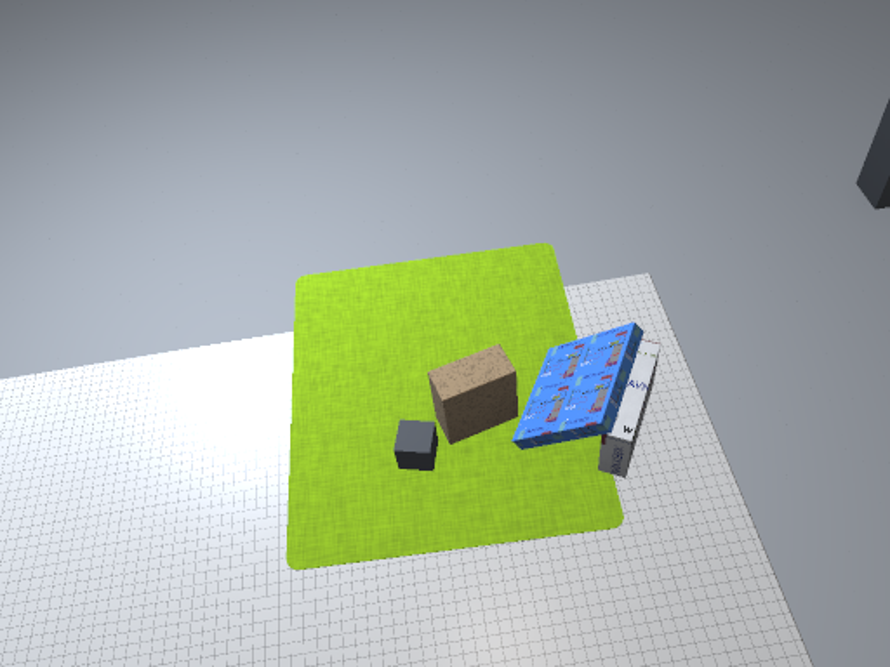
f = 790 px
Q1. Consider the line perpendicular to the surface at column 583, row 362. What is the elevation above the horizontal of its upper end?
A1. 48°

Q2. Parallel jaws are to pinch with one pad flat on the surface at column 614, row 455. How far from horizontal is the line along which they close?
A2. 0°

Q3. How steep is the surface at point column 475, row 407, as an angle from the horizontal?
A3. 90°

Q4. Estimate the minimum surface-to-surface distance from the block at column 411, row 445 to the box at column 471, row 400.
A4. 1.0 cm

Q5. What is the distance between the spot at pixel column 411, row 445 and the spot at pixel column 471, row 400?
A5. 8.3 cm

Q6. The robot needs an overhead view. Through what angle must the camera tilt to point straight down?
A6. 40°

